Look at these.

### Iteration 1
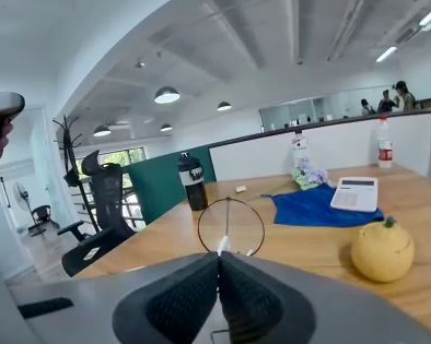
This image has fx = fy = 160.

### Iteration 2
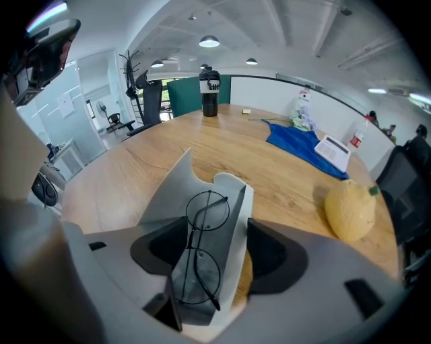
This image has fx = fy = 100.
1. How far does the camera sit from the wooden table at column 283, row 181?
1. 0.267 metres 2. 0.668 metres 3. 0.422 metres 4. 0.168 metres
4
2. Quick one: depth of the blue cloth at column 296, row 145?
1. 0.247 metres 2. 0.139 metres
1
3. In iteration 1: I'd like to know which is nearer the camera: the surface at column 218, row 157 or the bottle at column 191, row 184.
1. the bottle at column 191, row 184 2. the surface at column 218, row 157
1
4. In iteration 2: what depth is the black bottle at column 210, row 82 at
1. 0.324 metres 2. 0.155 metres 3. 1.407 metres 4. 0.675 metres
1
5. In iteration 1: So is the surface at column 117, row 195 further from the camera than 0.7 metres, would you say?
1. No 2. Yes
2
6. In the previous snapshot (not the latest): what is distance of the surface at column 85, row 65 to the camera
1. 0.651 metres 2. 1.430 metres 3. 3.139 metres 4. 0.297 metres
2
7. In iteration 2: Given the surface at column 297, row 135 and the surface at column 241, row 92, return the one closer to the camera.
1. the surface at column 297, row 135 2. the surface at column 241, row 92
1
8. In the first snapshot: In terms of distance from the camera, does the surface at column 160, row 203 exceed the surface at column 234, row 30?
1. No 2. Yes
1
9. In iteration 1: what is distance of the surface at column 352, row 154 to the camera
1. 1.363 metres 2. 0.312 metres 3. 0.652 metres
3
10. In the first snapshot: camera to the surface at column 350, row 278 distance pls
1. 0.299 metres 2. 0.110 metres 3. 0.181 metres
3
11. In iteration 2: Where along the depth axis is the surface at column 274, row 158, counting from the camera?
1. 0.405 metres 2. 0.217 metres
2
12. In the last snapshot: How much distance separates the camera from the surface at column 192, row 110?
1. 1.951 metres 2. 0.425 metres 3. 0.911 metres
3
